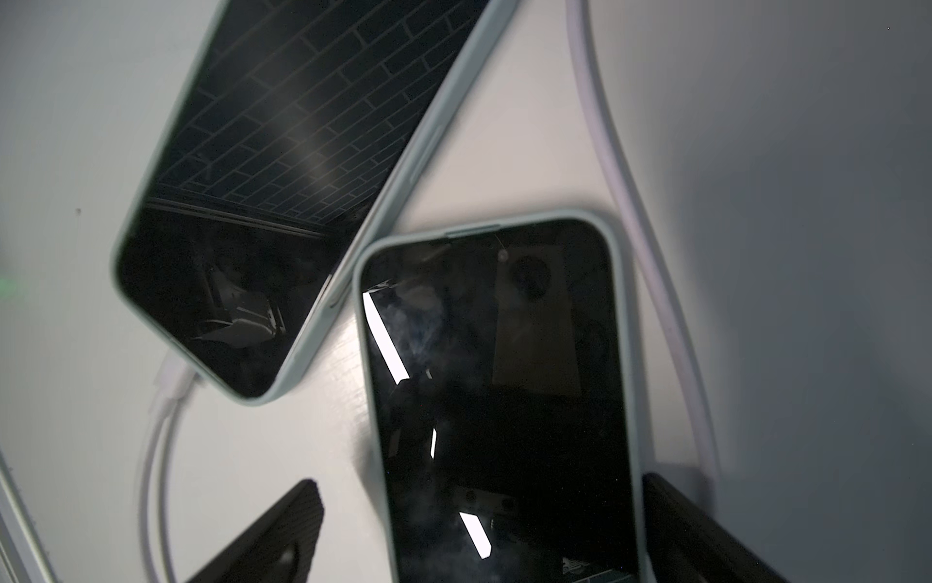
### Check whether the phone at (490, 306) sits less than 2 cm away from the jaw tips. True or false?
false

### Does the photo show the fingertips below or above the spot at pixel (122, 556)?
above

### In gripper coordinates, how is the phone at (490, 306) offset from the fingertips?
right 0.5 cm; up 4.6 cm; forward 1.8 cm

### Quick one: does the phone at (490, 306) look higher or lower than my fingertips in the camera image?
higher

